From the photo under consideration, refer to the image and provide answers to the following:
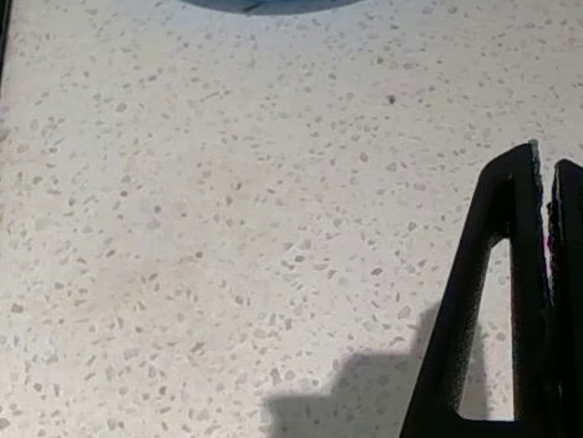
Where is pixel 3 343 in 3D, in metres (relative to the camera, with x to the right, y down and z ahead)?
(-0.099, 0.044, 0.310)

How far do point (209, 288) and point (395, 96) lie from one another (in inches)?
4.40

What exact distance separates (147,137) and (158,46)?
0.159 ft

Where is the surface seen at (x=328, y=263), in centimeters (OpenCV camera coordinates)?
(1.5, 1.7, 30.7)

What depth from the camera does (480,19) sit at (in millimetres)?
357

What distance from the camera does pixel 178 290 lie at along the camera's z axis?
31.0 cm

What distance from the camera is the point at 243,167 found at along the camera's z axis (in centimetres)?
33.3

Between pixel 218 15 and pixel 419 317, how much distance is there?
17.2 centimetres

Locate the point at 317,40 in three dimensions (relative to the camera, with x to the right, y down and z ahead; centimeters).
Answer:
(1.3, -7.9, 36.1)

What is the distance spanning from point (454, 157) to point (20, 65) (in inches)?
7.54

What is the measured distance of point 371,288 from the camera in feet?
0.981

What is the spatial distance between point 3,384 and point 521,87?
0.229 m

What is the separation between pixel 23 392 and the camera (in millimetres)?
299

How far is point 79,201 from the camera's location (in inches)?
13.20

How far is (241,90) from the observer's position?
0.353 metres

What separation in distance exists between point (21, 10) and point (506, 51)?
219 mm

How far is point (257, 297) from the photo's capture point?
0.304 m

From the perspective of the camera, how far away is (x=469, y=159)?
322mm
